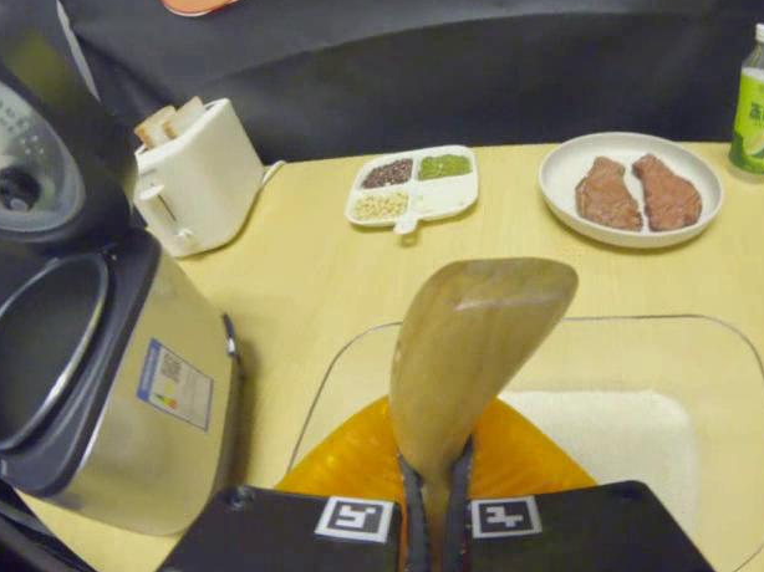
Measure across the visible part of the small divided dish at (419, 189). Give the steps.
Physical size ≈ 16.3 cm
Opposite edges: (347, 202), (478, 180)
Size in the image = √((478 - 347)² + (202 - 180)²) = 133 px
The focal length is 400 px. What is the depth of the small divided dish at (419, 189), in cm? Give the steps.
Depth = focal length · physical size / size in the image = 400 · 16.3 / 133 = 49.0 cm
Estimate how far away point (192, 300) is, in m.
0.250
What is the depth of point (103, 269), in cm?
19.9
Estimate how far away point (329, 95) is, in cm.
62.8
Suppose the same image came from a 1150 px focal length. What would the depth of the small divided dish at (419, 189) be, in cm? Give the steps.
Depth = focal length · physical size / size in the image = 1150 · 16.3 / 133 = 140.9 cm
